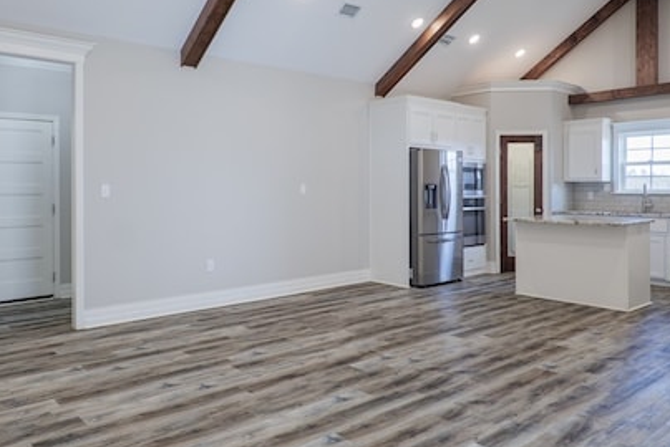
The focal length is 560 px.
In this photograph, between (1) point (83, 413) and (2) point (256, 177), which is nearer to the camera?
(1) point (83, 413)

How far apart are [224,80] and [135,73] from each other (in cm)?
98

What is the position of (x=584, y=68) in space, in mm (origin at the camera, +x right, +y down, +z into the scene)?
(3664, -2299, 8295)

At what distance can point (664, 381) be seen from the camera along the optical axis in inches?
148

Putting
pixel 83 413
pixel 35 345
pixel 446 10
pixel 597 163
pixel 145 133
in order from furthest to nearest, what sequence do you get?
pixel 597 163, pixel 446 10, pixel 145 133, pixel 35 345, pixel 83 413

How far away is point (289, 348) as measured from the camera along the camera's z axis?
4.36 m

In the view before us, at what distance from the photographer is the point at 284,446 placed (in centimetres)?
278

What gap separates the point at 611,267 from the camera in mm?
5780

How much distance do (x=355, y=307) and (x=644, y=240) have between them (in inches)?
121

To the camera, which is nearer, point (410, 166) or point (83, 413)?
point (83, 413)

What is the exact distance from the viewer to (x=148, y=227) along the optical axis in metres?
5.28

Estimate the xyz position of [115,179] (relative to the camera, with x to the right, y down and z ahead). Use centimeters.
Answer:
(-203, -41, 502)

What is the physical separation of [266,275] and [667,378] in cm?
383

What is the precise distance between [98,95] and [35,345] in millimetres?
2202

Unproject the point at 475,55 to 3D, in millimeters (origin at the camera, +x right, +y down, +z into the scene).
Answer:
(1914, -2322, 7636)

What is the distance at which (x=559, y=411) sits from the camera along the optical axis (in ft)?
10.6

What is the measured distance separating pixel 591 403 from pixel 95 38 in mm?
4775

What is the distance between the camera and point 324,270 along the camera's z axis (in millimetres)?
6834

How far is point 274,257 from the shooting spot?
6.32m

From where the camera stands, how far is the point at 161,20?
16.3 feet

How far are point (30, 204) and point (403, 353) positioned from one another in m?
4.49

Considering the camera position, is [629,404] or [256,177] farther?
[256,177]

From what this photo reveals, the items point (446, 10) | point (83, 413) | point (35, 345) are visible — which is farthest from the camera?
point (446, 10)
